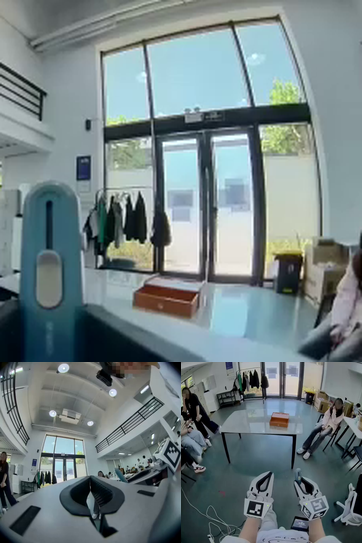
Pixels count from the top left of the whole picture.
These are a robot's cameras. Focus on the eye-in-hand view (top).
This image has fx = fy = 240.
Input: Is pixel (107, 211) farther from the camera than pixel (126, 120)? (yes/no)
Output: no
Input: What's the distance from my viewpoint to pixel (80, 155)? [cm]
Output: 401cm
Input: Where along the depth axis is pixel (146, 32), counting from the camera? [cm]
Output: 422cm
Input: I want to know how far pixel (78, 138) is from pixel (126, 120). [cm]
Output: 94cm
